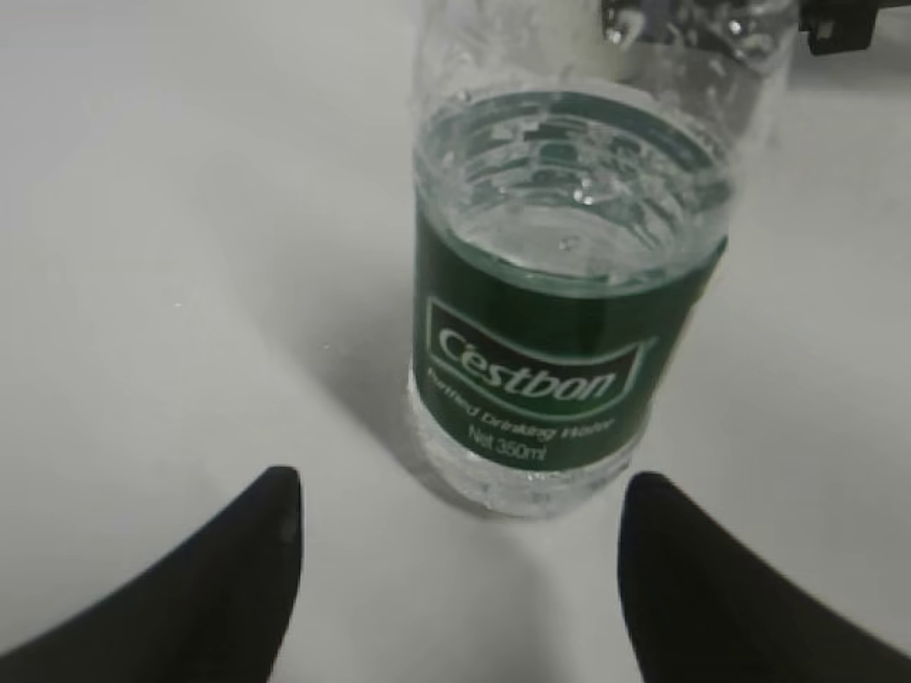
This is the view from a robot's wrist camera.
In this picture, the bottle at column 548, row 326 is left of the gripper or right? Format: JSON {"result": "right"}
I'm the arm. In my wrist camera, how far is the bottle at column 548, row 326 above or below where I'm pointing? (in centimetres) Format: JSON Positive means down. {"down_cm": -3.1}
